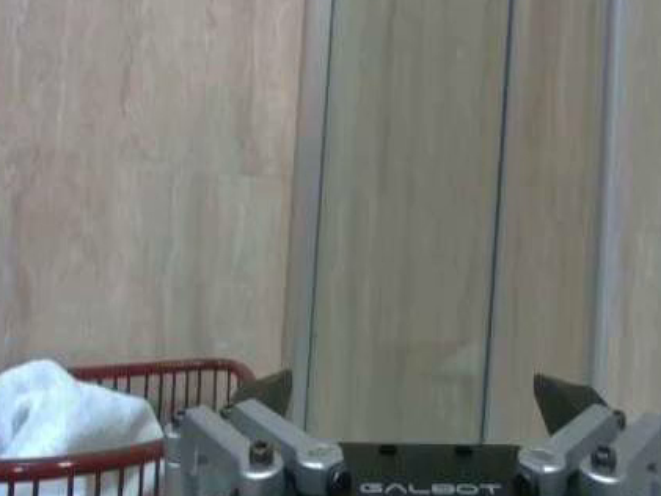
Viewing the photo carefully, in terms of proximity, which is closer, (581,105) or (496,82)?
(581,105)

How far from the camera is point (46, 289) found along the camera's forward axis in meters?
0.61

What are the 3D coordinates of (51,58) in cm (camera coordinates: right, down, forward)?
(-30.9, -15.9, 59.9)

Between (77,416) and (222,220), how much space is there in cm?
24.5

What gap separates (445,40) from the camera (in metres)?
0.64

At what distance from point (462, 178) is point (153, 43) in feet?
1.30

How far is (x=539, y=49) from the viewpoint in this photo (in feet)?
1.67

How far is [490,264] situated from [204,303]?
1.210 ft

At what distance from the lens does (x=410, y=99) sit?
688mm

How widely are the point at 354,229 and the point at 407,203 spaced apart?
9.9 centimetres

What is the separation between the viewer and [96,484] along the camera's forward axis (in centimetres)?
43.2

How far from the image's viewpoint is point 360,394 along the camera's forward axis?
74.7cm

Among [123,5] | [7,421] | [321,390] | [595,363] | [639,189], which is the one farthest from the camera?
[639,189]

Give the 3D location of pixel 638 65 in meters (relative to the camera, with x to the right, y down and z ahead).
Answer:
(0.737, -0.329, 1.135)

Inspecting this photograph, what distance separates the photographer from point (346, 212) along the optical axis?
0.76 m

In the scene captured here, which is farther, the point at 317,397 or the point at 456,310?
the point at 317,397

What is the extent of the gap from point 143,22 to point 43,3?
101 mm

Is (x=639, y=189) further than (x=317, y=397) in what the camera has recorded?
Yes

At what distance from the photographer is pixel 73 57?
23.92 inches

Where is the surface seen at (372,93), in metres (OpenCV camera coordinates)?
(0.063, -0.170, 0.738)

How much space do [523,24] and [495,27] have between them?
0.138ft

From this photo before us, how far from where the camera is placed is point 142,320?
0.66 metres

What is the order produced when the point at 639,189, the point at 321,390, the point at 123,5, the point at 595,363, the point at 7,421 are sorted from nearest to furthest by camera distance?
the point at 595,363
the point at 7,421
the point at 123,5
the point at 321,390
the point at 639,189
